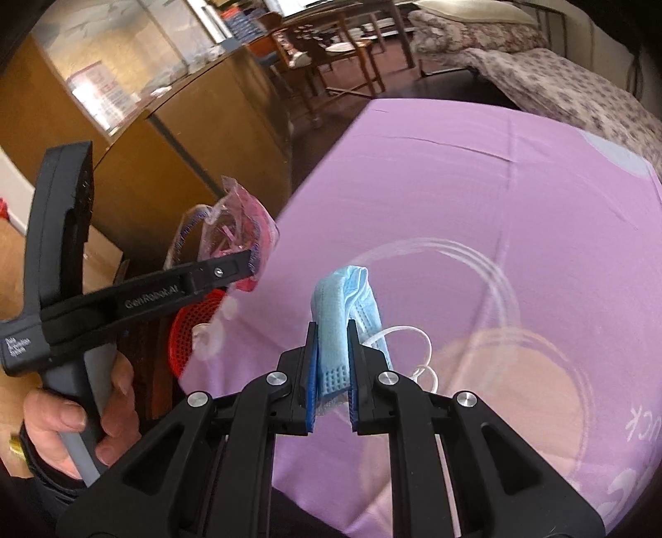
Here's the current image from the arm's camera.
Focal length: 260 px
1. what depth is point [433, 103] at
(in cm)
29.5 centimetres
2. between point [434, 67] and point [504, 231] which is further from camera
point [434, 67]
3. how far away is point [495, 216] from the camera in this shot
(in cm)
17.9 centimetres
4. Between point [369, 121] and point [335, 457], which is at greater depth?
point [369, 121]
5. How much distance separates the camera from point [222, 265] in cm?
13.6 centimetres
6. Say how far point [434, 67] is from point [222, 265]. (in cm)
207.9 centimetres
